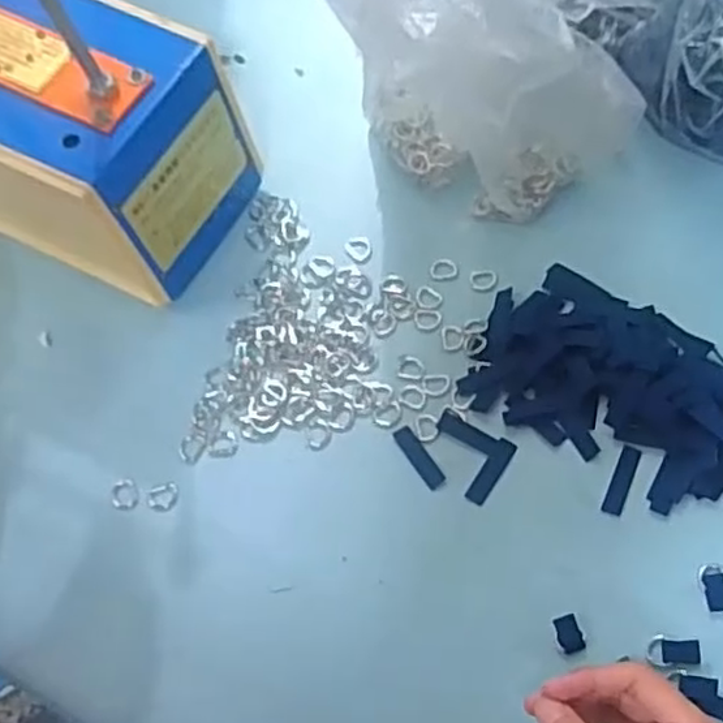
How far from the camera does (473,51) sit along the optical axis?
52.0 centimetres

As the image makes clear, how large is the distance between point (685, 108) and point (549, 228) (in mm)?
115

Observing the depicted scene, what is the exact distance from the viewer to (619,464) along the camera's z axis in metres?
0.484

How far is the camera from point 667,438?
0.477 metres

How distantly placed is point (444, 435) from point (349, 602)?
0.398 feet

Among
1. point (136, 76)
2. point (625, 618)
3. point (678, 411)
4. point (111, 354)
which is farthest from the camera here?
point (111, 354)

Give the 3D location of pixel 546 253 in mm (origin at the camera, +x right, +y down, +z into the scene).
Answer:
(131, -72, 572)

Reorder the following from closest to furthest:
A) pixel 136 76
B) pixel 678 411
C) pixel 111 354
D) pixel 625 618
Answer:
pixel 625 618 < pixel 678 411 < pixel 136 76 < pixel 111 354

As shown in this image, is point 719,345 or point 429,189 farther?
point 429,189

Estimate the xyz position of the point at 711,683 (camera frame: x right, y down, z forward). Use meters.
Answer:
(0.193, 0.177, 0.397)

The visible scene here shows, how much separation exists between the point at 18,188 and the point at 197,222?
0.382 ft

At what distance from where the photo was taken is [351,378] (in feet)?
1.804

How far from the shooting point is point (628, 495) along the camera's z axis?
0.473 meters

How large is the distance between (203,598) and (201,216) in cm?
25.3

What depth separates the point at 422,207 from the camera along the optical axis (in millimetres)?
608

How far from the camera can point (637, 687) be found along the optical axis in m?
0.357

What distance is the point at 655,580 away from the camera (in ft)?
1.452

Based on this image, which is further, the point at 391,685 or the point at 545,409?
the point at 545,409

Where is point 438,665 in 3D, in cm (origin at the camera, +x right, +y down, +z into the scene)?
(4.3, 17.5, 44.3)

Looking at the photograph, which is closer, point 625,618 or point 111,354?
point 625,618

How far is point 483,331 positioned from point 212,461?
0.194 meters

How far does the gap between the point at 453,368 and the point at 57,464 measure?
258 mm

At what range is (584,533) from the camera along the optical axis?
467mm
